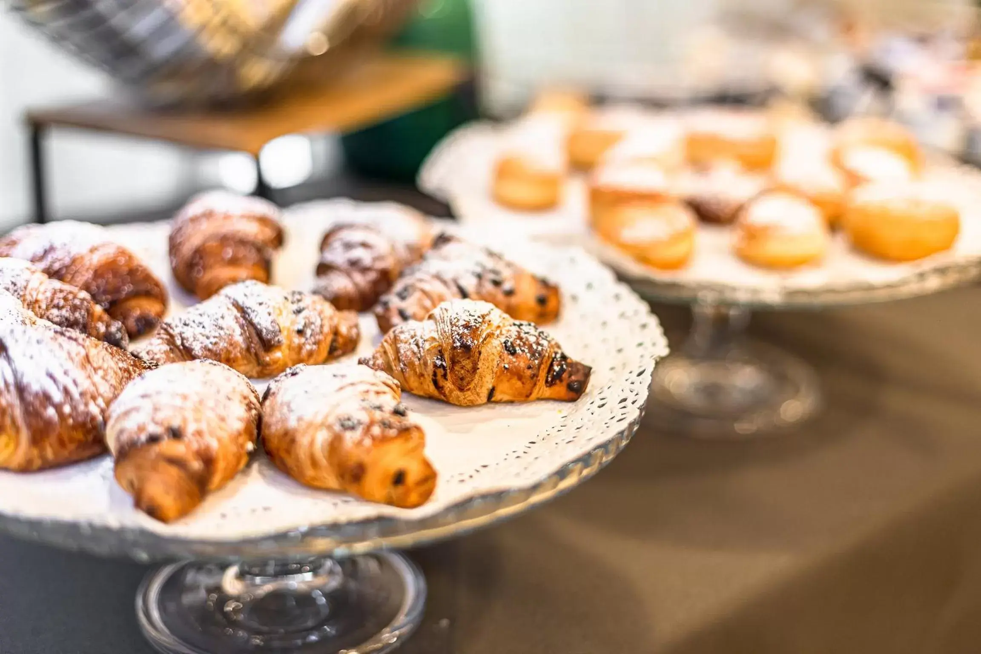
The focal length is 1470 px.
> Can the hand, opened 6 cm, get around the cake stand pedestal base near x=730, y=382? Reply YES or NO.
NO
> Actual length of the croissant near x=479, y=357, please.
I'd put the croissant near x=479, y=357 at 10.8 cm.
> Please compare the metal stand leg near x=38, y=173 and the chocolate-filled croissant near x=255, y=331 and say which is nearer to the camera.
That would be the chocolate-filled croissant.
> Give the true size of the chocolate-filled croissant near x=255, y=331 along its longest axis.
I make the chocolate-filled croissant near x=255, y=331 about 10.9 cm.
> How wide must the gripper open to fit around the metal stand leg near x=38, y=173?
Best guess: 0.9 cm.
